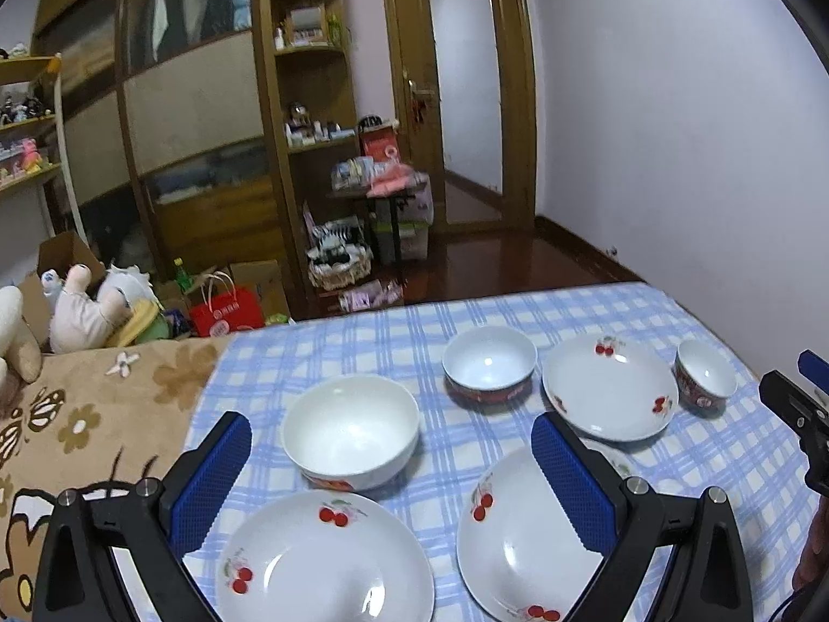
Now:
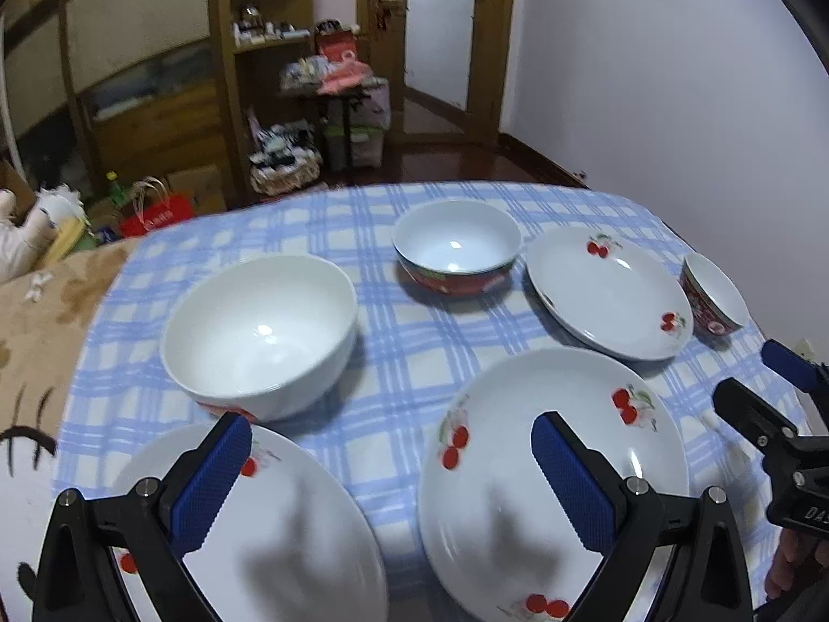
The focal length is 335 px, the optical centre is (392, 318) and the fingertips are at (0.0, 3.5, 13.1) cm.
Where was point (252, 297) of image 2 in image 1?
[341, 406]
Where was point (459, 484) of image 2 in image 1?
[485, 530]
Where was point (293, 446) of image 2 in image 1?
[377, 505]
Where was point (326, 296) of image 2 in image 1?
[396, 407]
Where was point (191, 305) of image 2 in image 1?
[296, 411]
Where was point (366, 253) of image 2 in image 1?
[422, 368]
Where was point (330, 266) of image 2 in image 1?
[397, 386]
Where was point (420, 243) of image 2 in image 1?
[462, 361]
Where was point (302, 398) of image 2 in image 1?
[382, 476]
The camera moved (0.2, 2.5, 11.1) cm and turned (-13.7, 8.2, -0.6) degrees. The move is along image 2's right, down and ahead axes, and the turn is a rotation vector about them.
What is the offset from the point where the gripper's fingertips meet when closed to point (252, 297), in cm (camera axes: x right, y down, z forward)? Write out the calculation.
Same point in image 1: (341, 406)
Lens distortion: too large to triangulate
Depth by eye ≈ 24.5 cm
Right of the camera ≈ -10.9 cm
Down from the camera ≈ -1.7 cm
From the fingertips = (right, down, depth) − fingertips = (-10.9, -1.7, 24.5) − (0.0, 3.5, 13.1) = (-10.9, -5.2, 11.4) cm
Is that point where the fingertips would close? no
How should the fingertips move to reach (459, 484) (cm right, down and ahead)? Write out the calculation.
Same point in image 1: (485, 530)
Lens distortion: too large to triangulate
Depth by eye ≈ 18.2 cm
Right of the camera ≈ 4.0 cm
Down from the camera ≈ 10.0 cm
From the fingertips = (right, down, depth) − fingertips = (4.0, 10.0, 18.2) − (0.0, 3.5, 13.1) = (4.0, 6.5, 5.1) cm
Is that point where the fingertips would close? no
